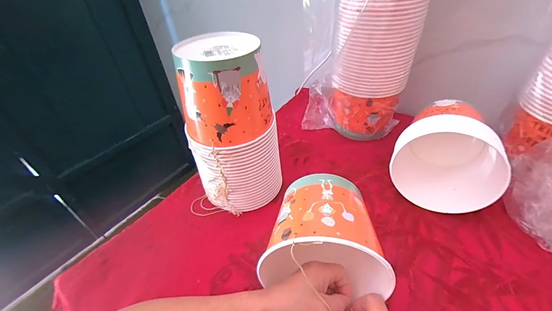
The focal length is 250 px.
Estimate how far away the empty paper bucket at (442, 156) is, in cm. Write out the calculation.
Opposite edges: (388, 166), (510, 166)
Actual size ~ 23.4 cm
Apparent size = 510 - 388 = 122 px
Depth = focal length * actual size / apparent size = 250 * 23.4 / 122 = 48.0 cm
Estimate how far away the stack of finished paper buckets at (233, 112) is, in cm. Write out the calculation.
Opposite edges: (212, 33), (247, 211)
Actual size ~ 33.1 cm
Apparent size = sqrt((247 - 212)**2 + (211 - 33)**2) = 181 px
Depth = focal length * actual size / apparent size = 250 * 33.1 / 181 = 45.7 cm
